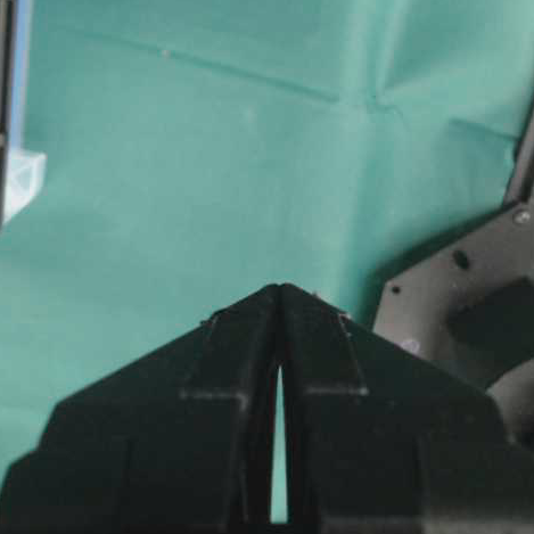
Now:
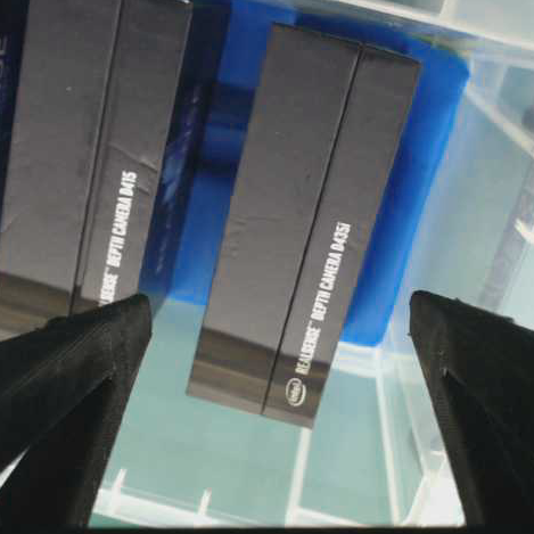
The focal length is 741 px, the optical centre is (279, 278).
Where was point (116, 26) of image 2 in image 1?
out of view
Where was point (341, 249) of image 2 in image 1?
out of view
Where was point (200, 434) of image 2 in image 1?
out of view
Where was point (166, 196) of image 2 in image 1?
out of view
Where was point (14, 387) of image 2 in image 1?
on the gripper
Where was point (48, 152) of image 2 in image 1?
out of view
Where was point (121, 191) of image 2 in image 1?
out of view
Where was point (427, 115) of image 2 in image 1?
out of view
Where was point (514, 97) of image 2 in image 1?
out of view
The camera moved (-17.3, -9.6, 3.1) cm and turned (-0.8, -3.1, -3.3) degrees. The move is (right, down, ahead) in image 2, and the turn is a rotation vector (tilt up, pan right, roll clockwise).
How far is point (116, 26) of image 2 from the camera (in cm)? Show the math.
Match in image 1: out of view, so can't triangulate
Depth by eye ≈ 24.5 cm
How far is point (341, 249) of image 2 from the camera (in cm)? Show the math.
Match in image 1: out of view, so can't triangulate
Depth by eye ≈ 26.3 cm
